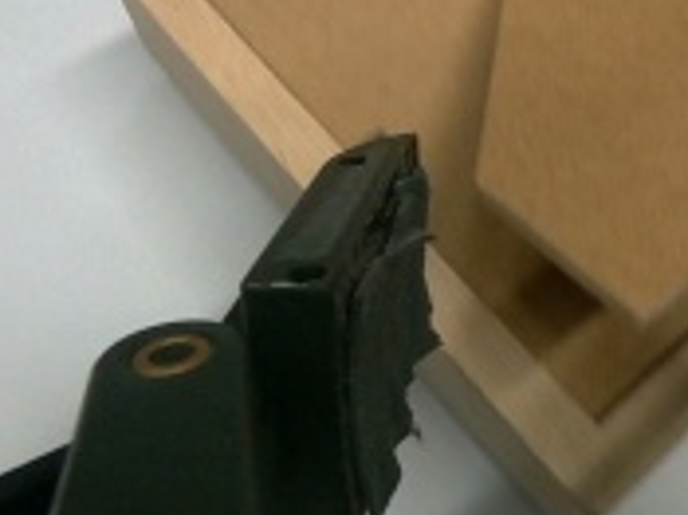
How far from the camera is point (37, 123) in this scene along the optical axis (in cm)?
18.0

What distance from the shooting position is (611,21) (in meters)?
0.13

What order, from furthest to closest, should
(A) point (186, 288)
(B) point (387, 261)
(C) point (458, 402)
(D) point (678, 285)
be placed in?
(A) point (186, 288)
(C) point (458, 402)
(D) point (678, 285)
(B) point (387, 261)

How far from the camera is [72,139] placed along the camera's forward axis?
17.7cm

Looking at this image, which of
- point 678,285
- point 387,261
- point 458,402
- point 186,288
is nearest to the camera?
point 387,261

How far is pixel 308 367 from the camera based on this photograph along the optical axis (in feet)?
0.24

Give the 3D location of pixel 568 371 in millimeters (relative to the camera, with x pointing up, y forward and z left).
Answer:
(-16, 118, -31)

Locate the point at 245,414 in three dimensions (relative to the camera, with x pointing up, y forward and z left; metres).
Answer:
(-0.011, 0.066, 0.007)

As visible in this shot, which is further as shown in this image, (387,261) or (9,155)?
(9,155)

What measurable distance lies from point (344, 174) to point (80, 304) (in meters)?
0.09

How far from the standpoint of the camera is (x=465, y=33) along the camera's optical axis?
0.480ft

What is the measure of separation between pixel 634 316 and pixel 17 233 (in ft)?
0.38

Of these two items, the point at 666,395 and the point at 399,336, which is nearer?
the point at 399,336

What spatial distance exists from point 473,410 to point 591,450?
0.02m

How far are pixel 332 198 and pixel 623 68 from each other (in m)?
0.06

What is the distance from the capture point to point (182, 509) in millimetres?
58

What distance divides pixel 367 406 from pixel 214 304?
0.08 metres

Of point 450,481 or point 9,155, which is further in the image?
point 9,155

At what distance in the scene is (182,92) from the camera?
0.18m

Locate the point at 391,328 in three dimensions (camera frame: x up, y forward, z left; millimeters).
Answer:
(-7, 85, -5)

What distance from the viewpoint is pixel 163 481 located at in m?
0.06

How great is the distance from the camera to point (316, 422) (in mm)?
76
